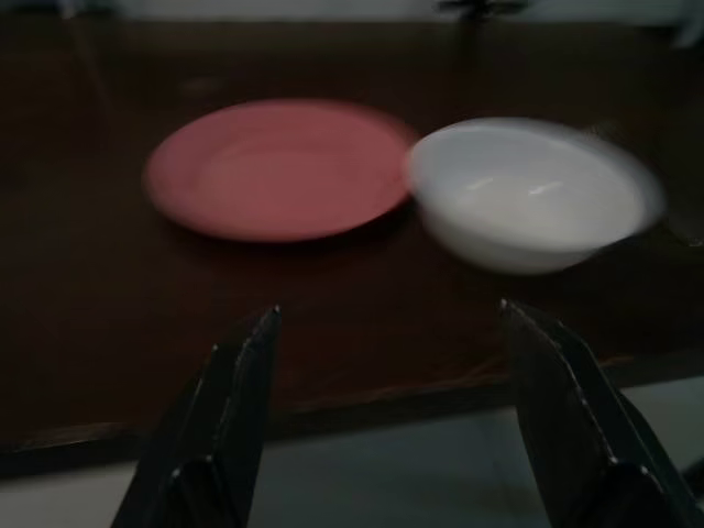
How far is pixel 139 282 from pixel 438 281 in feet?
0.581

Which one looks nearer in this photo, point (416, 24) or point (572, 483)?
point (572, 483)

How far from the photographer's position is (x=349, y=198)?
32.9 centimetres

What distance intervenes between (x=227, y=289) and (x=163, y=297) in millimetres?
35

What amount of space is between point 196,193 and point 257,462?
27.0 cm

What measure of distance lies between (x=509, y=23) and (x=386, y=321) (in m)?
0.794

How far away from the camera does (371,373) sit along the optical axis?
0.755 ft

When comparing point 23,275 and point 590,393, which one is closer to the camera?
point 590,393

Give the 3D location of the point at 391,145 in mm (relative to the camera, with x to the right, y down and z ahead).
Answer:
(29, -98, 377)

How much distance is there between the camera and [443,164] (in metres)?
0.309

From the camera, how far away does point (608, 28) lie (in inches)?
32.97

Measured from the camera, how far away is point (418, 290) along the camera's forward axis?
27.3 cm

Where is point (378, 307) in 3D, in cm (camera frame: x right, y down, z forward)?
(1.3, 2.5, 26.1)

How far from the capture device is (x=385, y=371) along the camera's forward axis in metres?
0.232

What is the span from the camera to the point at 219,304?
0.829 ft

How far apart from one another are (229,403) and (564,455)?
0.184 feet

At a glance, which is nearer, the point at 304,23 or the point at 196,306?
the point at 196,306

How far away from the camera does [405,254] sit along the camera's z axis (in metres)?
0.296

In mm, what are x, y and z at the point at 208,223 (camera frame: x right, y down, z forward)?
(-95, -26, 292)

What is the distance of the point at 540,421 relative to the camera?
85 millimetres

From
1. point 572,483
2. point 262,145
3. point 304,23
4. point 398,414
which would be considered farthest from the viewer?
point 304,23

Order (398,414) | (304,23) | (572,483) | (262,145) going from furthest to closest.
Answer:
(304,23) → (262,145) → (398,414) → (572,483)

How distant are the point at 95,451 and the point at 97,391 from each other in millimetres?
27
